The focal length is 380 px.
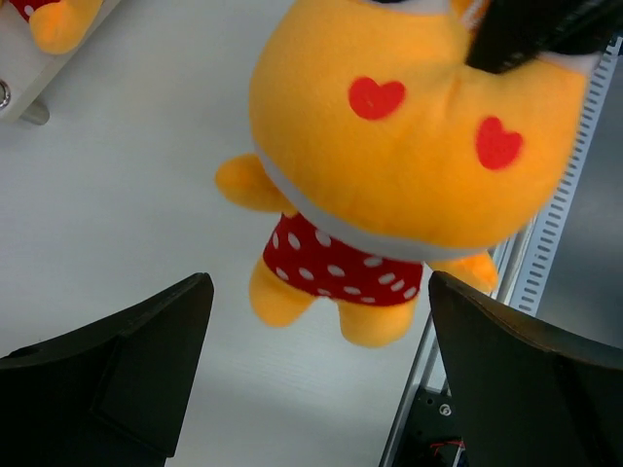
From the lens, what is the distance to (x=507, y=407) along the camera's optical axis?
0.087 metres

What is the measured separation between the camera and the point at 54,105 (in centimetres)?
39.5

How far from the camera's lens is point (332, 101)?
108 mm

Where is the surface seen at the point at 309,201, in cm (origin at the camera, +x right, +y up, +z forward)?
(-0.2, 1.0, 12.2)

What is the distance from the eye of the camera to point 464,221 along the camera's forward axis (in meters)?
0.111

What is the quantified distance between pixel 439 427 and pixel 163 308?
45.2 centimetres

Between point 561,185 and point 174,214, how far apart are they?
0.467 metres

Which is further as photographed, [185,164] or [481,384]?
[185,164]

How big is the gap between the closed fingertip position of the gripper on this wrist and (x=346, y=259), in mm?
36

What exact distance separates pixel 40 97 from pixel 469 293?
46.4cm

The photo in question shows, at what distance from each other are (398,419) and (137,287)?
13.41 inches

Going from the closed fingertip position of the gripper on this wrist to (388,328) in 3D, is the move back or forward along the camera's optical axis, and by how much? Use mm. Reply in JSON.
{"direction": "forward", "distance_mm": 63}

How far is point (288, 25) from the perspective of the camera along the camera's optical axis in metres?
0.119

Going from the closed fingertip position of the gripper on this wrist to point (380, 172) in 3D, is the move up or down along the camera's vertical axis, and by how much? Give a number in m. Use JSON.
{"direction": "up", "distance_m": 0.037}

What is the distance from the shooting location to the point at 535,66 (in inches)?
4.25

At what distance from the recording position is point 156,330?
101 mm

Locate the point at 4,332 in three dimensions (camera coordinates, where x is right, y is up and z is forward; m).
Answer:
(-0.328, -0.103, 0.395)

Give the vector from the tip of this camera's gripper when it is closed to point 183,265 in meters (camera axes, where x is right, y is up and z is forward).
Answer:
(-0.147, -0.015, 0.268)

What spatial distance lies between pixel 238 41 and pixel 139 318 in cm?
39.9

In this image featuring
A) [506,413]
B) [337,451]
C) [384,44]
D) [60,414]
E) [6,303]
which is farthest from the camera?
[337,451]

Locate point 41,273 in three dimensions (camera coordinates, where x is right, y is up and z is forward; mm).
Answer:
(-291, -42, 398)

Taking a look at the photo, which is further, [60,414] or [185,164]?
[185,164]

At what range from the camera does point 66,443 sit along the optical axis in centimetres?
6.9

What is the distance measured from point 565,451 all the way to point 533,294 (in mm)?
463

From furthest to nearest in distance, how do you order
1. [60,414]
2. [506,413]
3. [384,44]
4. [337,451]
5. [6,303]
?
[337,451] > [6,303] > [384,44] > [506,413] > [60,414]

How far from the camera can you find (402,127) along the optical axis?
10.5cm

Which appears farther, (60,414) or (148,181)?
(148,181)
